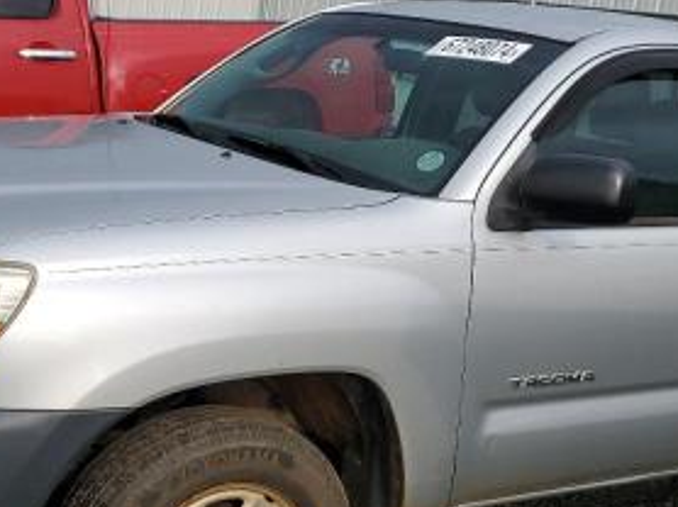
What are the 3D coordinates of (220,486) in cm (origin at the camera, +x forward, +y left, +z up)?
(286, 28, -56)

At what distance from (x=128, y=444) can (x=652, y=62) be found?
1996mm

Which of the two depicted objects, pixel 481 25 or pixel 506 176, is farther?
pixel 481 25

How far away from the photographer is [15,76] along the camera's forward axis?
21.0ft

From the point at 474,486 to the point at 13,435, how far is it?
131 cm

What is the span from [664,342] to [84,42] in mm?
4054

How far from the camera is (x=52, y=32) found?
655cm

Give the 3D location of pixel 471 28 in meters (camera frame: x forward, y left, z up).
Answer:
(3.90, -0.43, 0.71)

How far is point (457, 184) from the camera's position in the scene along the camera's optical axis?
320 cm

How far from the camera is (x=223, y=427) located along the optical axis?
2.87m

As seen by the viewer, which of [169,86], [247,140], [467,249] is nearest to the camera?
[467,249]

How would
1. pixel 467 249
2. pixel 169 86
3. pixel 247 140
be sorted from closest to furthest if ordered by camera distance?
pixel 467 249
pixel 247 140
pixel 169 86

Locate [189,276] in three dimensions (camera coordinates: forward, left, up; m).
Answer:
(2.74, 0.33, -0.05)

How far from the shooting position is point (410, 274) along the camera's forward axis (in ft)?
9.98

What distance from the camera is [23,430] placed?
8.54 ft

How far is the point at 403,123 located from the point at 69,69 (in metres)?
3.43

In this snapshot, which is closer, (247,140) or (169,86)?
(247,140)

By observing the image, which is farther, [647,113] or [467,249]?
[647,113]

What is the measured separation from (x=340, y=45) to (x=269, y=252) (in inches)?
57.8

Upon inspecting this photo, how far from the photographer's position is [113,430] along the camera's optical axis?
2.93 metres

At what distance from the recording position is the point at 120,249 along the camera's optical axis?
2697mm

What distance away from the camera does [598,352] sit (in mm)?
3412

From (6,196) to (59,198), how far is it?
12 cm
